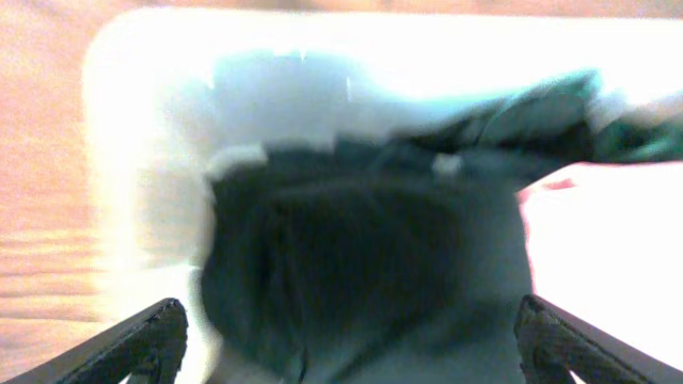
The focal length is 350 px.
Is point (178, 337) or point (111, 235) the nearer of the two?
point (178, 337)

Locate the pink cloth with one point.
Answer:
(608,256)

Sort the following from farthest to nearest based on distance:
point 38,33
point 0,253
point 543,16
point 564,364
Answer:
1. point 543,16
2. point 38,33
3. point 0,253
4. point 564,364

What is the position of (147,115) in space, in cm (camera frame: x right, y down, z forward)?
(-15.0, -5.9, 26.3)

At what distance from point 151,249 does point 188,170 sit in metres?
0.063

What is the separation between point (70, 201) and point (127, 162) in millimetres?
45

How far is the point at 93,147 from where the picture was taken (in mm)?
251

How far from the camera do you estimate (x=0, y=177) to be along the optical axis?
0.770ft

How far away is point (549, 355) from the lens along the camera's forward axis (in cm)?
8.0

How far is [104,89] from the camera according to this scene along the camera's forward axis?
0.852ft

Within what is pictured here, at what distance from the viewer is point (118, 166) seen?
253 mm

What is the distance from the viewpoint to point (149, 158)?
0.258 metres

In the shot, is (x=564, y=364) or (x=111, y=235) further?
(x=111, y=235)

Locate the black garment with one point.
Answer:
[352,268]

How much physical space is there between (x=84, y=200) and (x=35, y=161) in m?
0.043

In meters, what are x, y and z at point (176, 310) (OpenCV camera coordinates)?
(-0.044, 0.031, 0.092)

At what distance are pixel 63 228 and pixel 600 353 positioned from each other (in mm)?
298

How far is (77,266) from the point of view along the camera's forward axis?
23.5 centimetres

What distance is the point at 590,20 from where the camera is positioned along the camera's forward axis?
38.4 centimetres
